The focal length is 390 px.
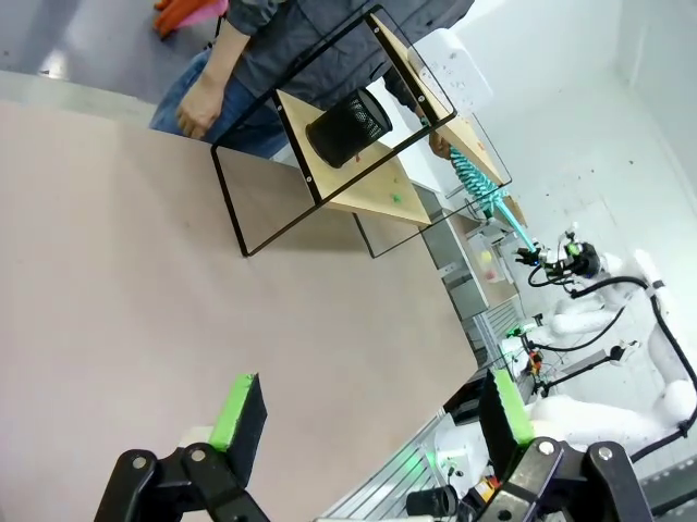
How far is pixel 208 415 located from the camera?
418 mm

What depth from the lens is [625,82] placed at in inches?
123.81

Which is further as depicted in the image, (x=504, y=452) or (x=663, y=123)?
(x=663, y=123)

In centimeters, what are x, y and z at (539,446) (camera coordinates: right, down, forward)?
(4.9, 4.4, 9.2)

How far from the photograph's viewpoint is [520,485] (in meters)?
0.08

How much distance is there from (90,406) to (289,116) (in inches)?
17.47

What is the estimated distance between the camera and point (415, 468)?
992 mm

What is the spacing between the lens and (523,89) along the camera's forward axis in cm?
333.1

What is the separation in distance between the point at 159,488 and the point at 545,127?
454.5 cm

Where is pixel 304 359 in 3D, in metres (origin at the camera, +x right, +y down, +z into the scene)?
(-0.081, 0.121, 0.596)

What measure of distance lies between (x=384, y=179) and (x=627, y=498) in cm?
70.3

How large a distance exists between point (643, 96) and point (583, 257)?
3.60 meters

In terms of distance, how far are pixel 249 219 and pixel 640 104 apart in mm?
4390

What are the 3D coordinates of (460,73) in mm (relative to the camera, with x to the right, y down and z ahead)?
(137, -276, 459)

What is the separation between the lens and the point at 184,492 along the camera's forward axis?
0.272ft

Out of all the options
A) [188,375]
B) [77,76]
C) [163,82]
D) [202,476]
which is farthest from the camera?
[163,82]

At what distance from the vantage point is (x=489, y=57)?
2708 millimetres

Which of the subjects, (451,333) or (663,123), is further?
(663,123)

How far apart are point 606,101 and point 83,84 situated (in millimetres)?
4530

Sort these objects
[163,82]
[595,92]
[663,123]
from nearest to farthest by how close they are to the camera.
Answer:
[163,82], [663,123], [595,92]

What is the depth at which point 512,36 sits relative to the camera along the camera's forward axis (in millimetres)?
2497

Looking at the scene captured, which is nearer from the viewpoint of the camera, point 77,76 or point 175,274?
point 175,274

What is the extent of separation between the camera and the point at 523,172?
391.8 centimetres
